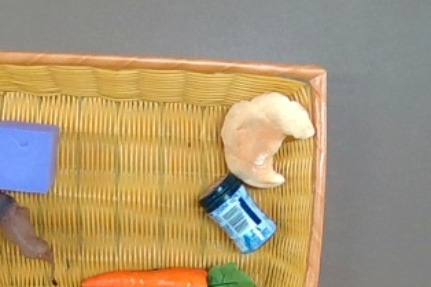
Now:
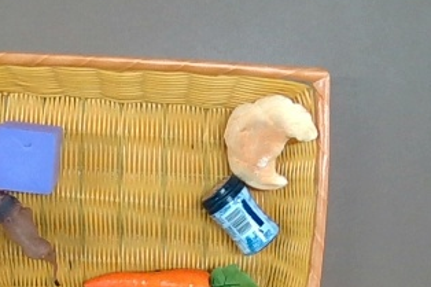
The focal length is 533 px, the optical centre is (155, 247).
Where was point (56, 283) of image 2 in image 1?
[54, 282]
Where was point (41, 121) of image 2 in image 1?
[38, 120]
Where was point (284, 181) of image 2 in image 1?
[282, 179]
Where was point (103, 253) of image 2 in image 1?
[101, 252]
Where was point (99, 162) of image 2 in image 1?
[96, 161]
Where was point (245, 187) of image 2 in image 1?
[242, 185]
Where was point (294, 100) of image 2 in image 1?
[291, 98]
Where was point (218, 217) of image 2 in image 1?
[216, 216]
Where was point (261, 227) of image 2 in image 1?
[258, 225]
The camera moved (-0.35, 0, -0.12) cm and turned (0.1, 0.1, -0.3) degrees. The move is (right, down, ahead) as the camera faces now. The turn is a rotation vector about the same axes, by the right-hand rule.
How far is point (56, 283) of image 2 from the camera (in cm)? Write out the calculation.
In image 1: (54, 282)
Lens distortion: small
Corrected for the turn = (54, 282) rotated by (-0.1, -0.1, 0.3) degrees = (53, 282)
Parallax in x = 53 - 56 = -3 px, too small to triangulate
Depth by eye: about 60.6 cm
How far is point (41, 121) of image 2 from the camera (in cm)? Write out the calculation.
In image 1: (38, 120)
Lens distortion: small
Corrected for the turn = (38, 120) rotated by (-0.1, -0.1, 0.3) degrees = (38, 120)
Parallax in x = 38 - 41 = -3 px, too small to triangulate
Depth by eye: about 56.7 cm
